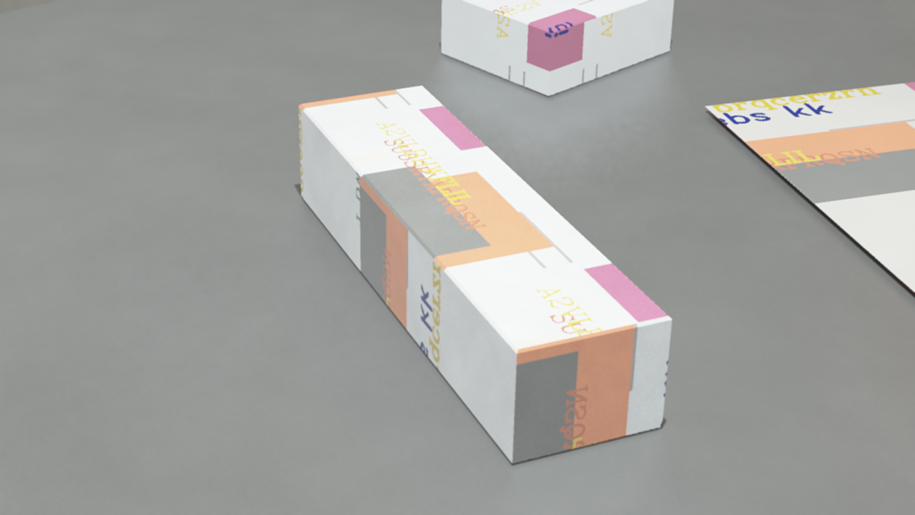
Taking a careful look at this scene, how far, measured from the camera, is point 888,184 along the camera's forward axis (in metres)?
0.607

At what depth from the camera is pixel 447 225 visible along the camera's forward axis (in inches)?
19.54

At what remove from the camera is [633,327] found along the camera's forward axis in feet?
1.467

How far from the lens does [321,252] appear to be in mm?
558

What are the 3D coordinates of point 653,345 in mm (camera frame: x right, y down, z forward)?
(54, 24, 453)

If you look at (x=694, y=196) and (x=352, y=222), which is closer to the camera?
(x=352, y=222)

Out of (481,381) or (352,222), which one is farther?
(352,222)

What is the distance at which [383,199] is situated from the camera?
512 millimetres

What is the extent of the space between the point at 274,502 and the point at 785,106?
1.060 ft

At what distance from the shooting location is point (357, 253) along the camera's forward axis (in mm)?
545

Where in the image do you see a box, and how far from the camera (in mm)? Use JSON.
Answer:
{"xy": [485, 275], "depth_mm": 470}

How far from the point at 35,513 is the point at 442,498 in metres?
0.107

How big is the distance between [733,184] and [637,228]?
5.3 cm

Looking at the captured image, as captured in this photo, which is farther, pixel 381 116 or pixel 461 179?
pixel 381 116

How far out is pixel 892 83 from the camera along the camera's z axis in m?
0.701

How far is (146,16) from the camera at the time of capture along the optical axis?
756mm

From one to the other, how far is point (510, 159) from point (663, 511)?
221 mm

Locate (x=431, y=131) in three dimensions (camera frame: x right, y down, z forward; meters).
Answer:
(-0.009, -0.043, 0.557)
